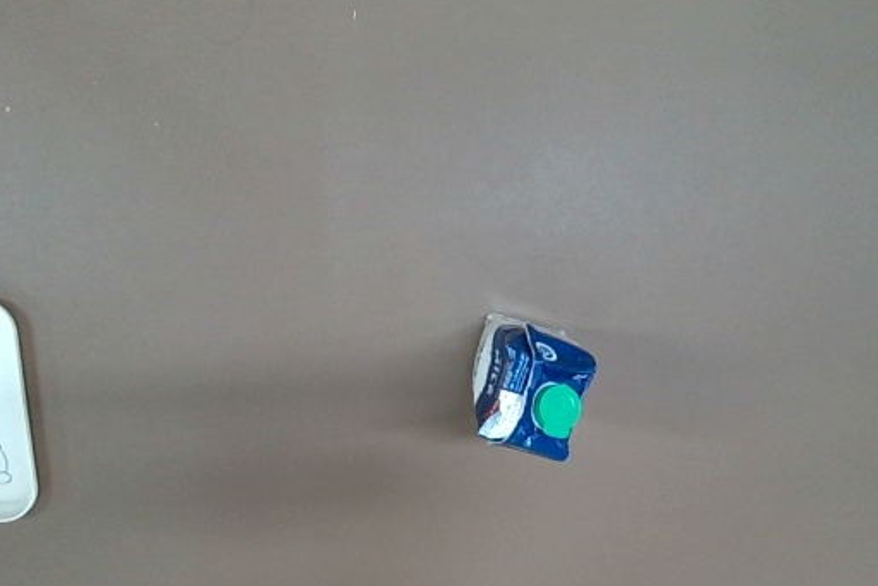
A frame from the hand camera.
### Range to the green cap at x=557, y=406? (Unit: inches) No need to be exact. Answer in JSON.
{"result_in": 17}

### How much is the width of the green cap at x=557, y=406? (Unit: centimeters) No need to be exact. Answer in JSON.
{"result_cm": 3}

